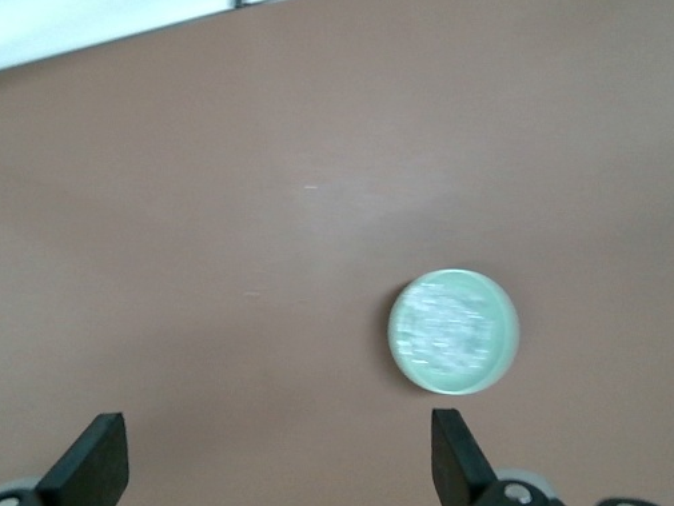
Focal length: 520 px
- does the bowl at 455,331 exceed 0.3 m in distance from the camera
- yes
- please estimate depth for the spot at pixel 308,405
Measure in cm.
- Roughly 59.7 cm from the viewpoint.
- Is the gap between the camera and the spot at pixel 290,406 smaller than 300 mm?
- no
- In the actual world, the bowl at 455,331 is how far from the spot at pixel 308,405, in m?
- About 0.187 m, straight-line.
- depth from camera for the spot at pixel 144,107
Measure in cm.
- 57.9 cm, roughly.
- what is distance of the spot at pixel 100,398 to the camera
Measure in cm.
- Somewhere near 56.7 cm.
